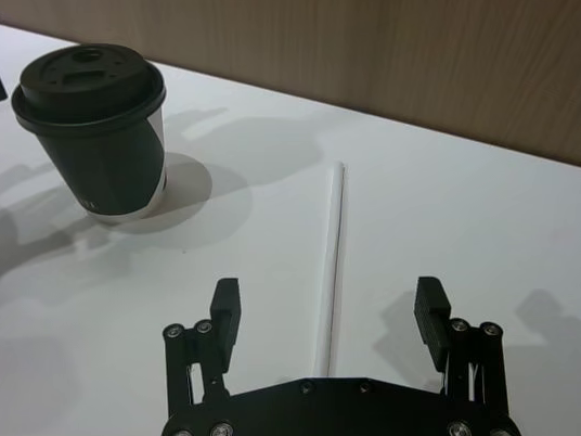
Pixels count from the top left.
- does the camera sit more than 600 millimetres from pixel (188, 21)
- no
- please estimate depth for the straw located at (332, 257)
Reply in plain English.
- I'd say 288 millimetres.
- Based on this photo, what's the distance between the straw located at (332, 257) and pixel (138, 377)? Reply in plain English.
- Roughly 136 millimetres in a straight line.
- Which is closer to where the photo was taken from, pixel (137, 181) or pixel (138, 377)? Reply in plain English.
- Looks like pixel (138, 377).
- Could you work out the distance between pixel (188, 21) and pixel (137, 181)? Reply in plain English.
- About 187 millimetres apart.
